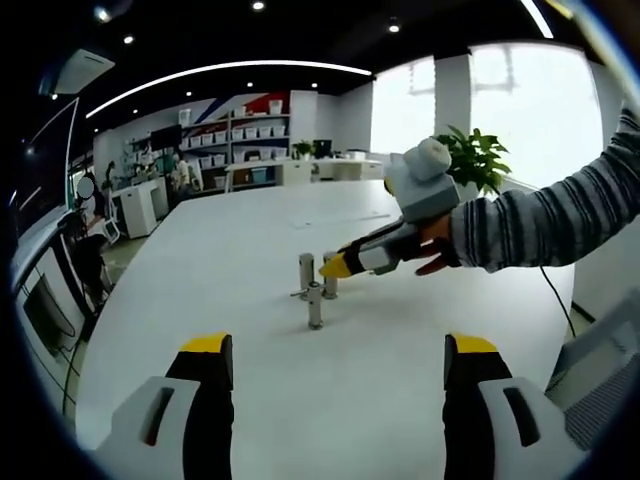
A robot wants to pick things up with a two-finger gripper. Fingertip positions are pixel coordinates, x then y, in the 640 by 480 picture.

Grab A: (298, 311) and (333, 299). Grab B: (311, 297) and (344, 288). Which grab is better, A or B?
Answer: A

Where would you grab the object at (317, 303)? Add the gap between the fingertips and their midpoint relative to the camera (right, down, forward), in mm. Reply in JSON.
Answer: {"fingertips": [[294, 319], [334, 293]], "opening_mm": 61, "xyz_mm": [-19, 67, 229]}

